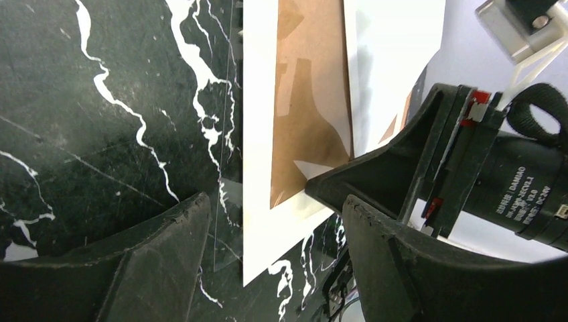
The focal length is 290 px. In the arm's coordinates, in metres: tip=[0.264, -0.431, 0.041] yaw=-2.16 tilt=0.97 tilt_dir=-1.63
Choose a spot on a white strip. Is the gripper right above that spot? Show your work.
White strip: at (84, 18)
Spot straight below the gripper: (234, 181)
Gap right in the image: about -0.058 m
Gap up in the image: about 0.081 m
Image right, in the arm's axes = (cos(yaw), sin(yaw)) = (cos(-2.16), sin(-2.16)) = (-0.556, -0.831)
Image up, in the arm's axes = (-sin(yaw), cos(yaw)) = (0.831, -0.556)
Move = gap right * image right + gap up * image up = -0.058 * (-0.556, -0.831) + 0.081 * (0.831, -0.556) = (0.100, 0.003) m
New position = tip + move = (0.264, -0.431) + (0.100, 0.003) = (0.364, -0.428) m
Distance to move = sqrt(0.100^2 + 0.003^2) = 0.100 m
Lined up (within 0.02 m)? 0.100 >= 0.02, so no
